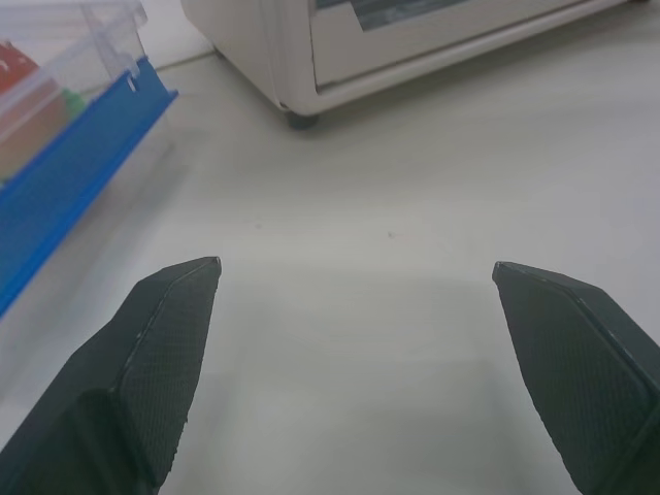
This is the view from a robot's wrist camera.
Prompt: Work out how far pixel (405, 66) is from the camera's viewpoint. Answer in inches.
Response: Somewhere near 7.1in.

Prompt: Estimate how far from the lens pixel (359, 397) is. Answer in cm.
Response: Around 10.2cm.

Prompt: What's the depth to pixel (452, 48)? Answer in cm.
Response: That's 18.6cm.

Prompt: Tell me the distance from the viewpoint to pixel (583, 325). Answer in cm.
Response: About 6.8cm.

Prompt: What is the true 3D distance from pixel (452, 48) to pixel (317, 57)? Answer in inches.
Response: About 2.7in apart.

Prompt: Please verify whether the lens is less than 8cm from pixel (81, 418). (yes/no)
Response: Yes

